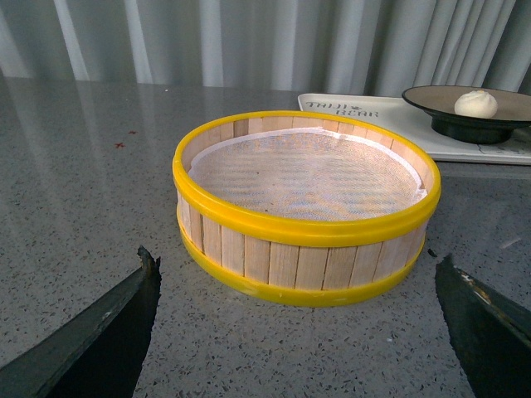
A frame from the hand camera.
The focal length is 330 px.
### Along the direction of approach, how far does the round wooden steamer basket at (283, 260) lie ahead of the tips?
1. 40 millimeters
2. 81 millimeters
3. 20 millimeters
2. 81 millimeters

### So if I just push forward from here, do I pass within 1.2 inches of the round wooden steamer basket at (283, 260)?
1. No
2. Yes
1. No

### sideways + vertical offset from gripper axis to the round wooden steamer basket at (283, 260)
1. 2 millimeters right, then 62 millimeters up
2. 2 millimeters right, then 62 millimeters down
2. 2 millimeters right, then 62 millimeters down

